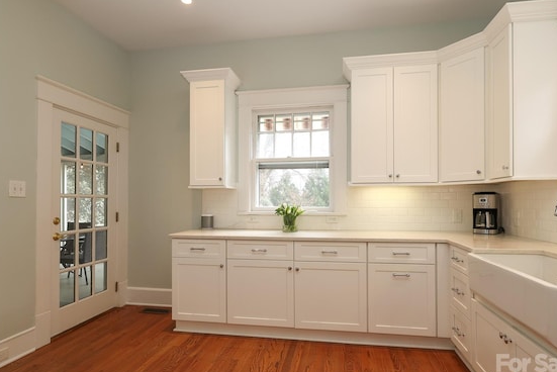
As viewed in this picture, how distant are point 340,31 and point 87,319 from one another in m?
3.92

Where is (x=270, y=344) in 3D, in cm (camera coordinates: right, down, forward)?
(-7, 134, 270)

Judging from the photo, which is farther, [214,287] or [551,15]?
[214,287]

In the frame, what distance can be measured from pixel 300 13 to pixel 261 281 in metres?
2.52

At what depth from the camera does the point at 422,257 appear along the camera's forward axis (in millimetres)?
2594

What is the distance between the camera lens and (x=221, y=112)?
10.8ft

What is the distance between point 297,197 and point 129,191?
6.49ft

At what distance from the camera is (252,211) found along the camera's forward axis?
3522mm

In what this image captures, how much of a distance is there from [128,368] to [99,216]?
172 centimetres

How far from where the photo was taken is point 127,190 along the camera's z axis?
379 centimetres

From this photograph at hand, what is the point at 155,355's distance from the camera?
2501 mm

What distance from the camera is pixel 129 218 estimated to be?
3.79 m

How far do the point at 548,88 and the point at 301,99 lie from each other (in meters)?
2.02

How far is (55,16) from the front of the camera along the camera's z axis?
2928mm

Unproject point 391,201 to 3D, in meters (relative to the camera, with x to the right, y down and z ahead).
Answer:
(1.14, 0.16, 3.26)

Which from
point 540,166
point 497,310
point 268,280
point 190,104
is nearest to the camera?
point 497,310

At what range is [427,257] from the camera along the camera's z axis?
2.59m

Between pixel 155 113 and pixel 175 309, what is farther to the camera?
pixel 155 113

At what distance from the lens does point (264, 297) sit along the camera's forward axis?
2.82 meters

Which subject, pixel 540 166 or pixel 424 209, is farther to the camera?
pixel 424 209

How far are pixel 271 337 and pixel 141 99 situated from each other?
3012 mm

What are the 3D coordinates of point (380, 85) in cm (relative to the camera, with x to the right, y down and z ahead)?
(93, -91, 299)

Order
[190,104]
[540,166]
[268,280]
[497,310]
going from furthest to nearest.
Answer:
[190,104] → [268,280] → [540,166] → [497,310]
